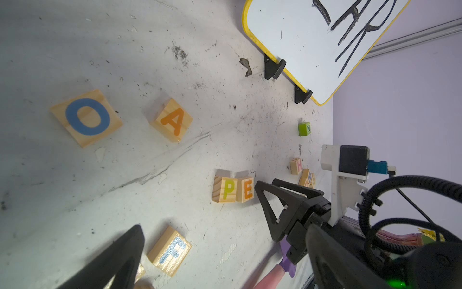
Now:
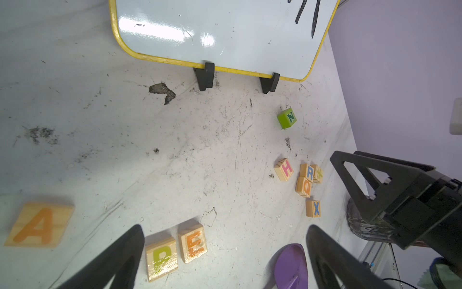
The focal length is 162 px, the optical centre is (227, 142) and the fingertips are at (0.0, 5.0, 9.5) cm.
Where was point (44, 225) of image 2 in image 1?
[177, 121]
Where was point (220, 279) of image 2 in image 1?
[249, 228]
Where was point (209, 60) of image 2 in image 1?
[283, 59]
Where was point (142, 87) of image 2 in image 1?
[236, 55]
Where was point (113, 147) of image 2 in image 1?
[214, 89]
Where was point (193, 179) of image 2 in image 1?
[248, 141]
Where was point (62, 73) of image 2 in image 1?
[200, 17]
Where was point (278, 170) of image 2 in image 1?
[294, 164]
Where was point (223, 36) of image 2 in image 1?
[297, 47]
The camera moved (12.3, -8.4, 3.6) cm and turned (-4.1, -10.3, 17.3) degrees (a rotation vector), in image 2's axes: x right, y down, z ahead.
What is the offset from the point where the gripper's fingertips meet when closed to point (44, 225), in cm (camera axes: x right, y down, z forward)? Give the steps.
Match in image 1: (177, 121)
Lens distortion: small
Corrected for the turn = (177, 121) rotated by (4.1, 10.3, -17.3) degrees = (201, 121)
Parallax in x = 201 - 44 = 157 px
Pixels from centre = 201 - 227 = -26 px
Depth = (focal length * move right - pixels from centre * move ahead) / parallax = (162 * 12.3 - (-26) * 3.6) / 157 = (1992.6 - (-93.6)) / 157 = 2086.2 / 157 = 13.3 cm
Right of the camera: about -15.0 cm
Down from the camera: about 6.4 cm
From the fingertips = (right, down, depth) - fingertips = (-15.0, 6.4, 13.3) - (0.0, 5.0, 9.5) = (-15.0, 1.4, 3.8) cm
If I closed now, would that point be between the fingertips? no
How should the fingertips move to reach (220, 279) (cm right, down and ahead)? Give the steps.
Match in image 1: (249, 228)
Lens distortion: small
Corrected for the turn = (249, 228) rotated by (4.1, 10.3, -17.3) degrees = (302, 203)
Parallax in x = 302 - 220 = 82 px
Pixels from centre = 302 - 227 = 75 px
Depth = (focal length * move right - pixels from centre * move ahead) / parallax = (162 * 12.3 - 75 * 3.6) / 82 = (1992.6 - 270) / 82 = 1722.6 / 82 = 21.0 cm
Right of the camera: about -0.8 cm
Down from the camera: about 16.6 cm
From the fingertips = (right, down, depth) - fingertips = (-0.8, 16.6, 21.0) - (0.0, 5.0, 9.5) = (-0.8, 11.6, 11.5) cm
If I closed now, would that point be between the fingertips? no
